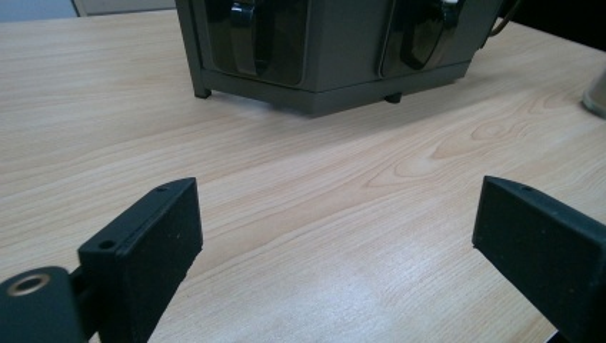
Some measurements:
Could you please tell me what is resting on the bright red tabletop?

The tabletop is light wood-coloured, not red.

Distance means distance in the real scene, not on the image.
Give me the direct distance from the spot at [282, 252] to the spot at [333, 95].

17.0 cm

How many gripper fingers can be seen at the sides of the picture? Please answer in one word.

Two

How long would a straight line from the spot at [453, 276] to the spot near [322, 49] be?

19.6 cm

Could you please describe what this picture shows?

A dark appliance-like box with handles on its front stands on a light wood-grain table, with black gripper fingers in the foreground.

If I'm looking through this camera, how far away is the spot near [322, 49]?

25.9 cm

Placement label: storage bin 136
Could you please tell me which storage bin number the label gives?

The label gives storage bin 136.

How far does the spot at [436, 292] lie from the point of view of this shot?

18.0 cm

